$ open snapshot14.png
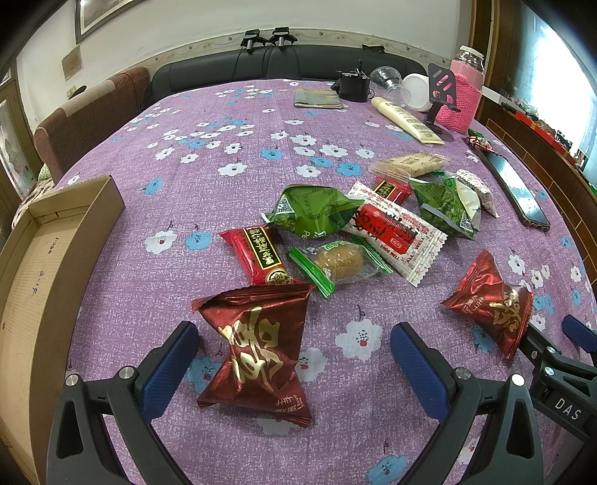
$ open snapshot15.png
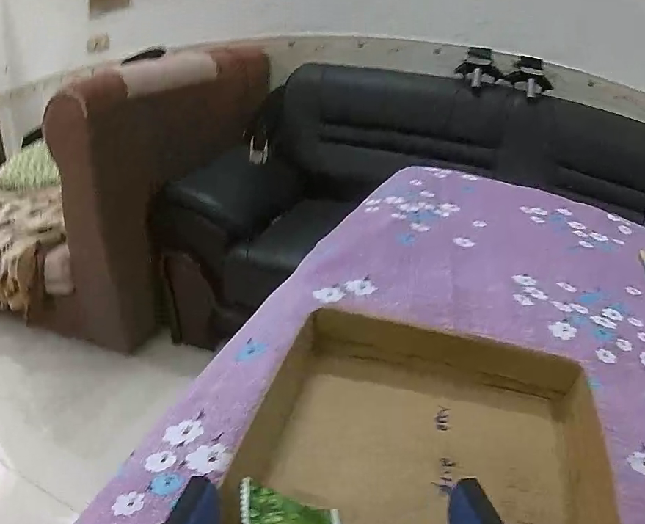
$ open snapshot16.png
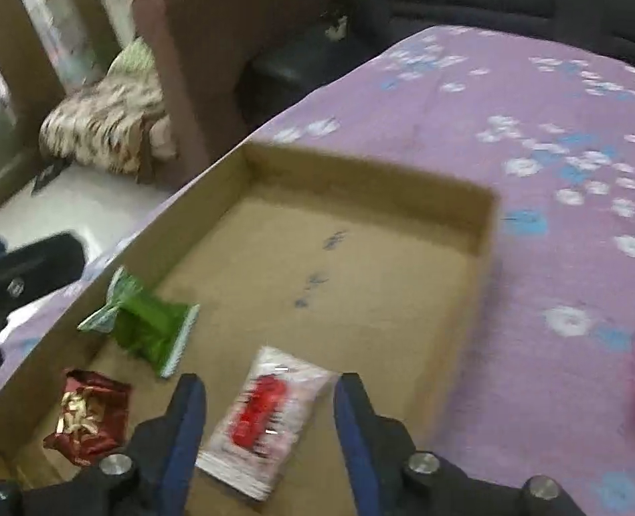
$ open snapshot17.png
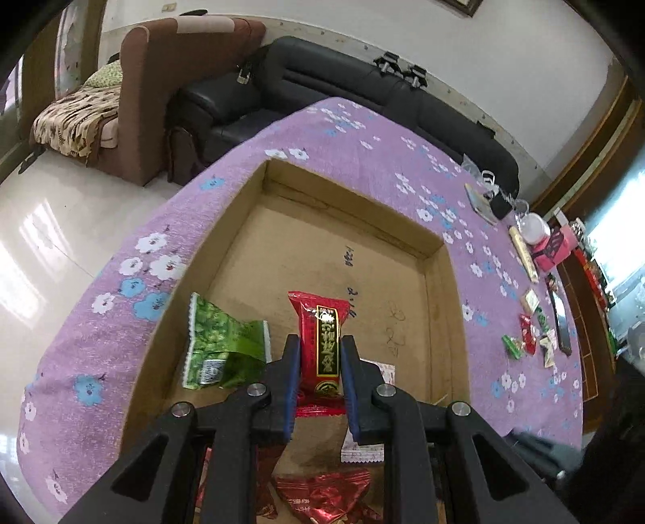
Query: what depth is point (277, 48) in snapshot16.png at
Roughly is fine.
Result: 136 cm
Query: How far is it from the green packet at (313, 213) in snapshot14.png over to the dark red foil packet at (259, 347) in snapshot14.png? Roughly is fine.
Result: 7 cm
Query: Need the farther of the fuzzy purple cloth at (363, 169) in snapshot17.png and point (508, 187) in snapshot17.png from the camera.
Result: point (508, 187) in snapshot17.png
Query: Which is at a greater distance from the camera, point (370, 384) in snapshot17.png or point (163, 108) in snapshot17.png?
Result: point (163, 108) in snapshot17.png
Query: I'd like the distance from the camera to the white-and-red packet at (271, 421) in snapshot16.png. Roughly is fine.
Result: 18 cm
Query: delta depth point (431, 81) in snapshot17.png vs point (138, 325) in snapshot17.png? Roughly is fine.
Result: 93 cm
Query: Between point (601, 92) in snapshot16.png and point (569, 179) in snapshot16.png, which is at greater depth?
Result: point (601, 92) in snapshot16.png
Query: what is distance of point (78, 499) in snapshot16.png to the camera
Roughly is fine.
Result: 6 cm
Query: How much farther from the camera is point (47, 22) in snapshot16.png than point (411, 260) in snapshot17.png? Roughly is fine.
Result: 186 cm
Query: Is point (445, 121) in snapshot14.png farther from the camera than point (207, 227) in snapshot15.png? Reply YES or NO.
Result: NO
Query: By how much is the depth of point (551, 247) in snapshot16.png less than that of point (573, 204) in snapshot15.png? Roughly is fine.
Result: 41 cm
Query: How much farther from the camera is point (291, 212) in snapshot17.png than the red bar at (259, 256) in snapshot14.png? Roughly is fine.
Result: 10 cm
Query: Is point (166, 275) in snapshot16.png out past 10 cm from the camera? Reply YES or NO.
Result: YES
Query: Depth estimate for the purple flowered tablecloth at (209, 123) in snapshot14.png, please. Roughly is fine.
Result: 28 cm
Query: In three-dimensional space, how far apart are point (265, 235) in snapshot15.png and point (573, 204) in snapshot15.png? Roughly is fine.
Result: 87 cm
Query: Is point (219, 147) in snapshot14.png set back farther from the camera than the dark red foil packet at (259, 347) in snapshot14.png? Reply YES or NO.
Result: YES
